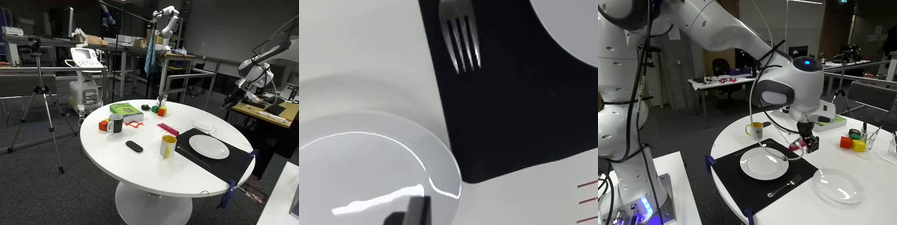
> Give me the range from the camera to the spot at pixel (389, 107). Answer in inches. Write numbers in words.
Fifteen inches.
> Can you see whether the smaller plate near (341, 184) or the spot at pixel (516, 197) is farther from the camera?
The spot at pixel (516, 197).
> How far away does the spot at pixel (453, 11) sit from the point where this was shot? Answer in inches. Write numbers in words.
Thirteen inches.
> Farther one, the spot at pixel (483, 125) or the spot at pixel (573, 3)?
The spot at pixel (483, 125).
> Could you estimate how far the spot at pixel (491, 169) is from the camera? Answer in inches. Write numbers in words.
Seventeen inches.
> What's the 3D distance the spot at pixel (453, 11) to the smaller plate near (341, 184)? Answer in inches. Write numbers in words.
Seven inches.
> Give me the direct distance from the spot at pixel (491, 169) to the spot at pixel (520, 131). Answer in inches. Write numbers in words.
Two inches.
